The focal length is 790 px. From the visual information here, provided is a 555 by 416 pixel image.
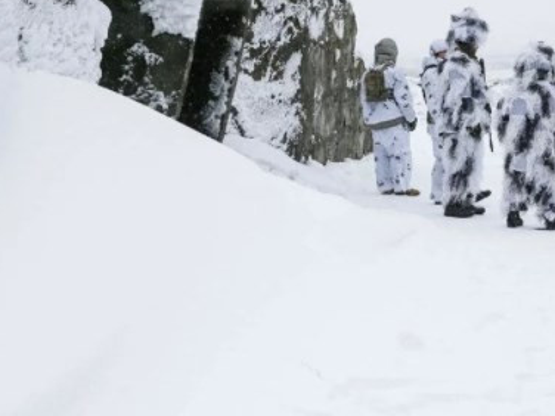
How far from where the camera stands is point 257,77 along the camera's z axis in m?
9.08

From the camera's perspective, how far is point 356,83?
39.6 feet

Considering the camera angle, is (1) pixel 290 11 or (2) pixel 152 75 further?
(1) pixel 290 11

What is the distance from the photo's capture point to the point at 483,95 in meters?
7.64

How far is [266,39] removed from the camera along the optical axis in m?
9.25

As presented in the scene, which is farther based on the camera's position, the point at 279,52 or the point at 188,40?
the point at 279,52

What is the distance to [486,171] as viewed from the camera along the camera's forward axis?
1217 cm

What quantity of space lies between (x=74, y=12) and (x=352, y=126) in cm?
752

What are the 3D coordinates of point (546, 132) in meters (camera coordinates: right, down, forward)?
(2.41, -0.68, 6.96)

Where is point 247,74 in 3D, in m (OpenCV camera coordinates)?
(-0.34, -1.52, 9.03)

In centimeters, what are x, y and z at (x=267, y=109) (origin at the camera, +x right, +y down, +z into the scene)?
(-11, -113, 913)

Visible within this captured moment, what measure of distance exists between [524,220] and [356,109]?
489cm

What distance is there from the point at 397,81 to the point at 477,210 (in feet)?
7.56

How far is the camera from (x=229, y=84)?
7.27 metres

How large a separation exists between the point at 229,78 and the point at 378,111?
291 centimetres

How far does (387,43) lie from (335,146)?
1.96 m

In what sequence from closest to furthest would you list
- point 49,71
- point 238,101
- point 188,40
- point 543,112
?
1. point 49,71
2. point 188,40
3. point 543,112
4. point 238,101

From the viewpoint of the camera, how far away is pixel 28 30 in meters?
4.24

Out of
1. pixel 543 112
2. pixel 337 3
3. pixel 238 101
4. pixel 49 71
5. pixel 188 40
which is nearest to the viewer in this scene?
pixel 49 71

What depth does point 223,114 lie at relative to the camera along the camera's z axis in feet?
23.7

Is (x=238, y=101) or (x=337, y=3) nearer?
(x=238, y=101)

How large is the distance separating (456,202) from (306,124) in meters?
2.50

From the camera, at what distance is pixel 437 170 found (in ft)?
28.8
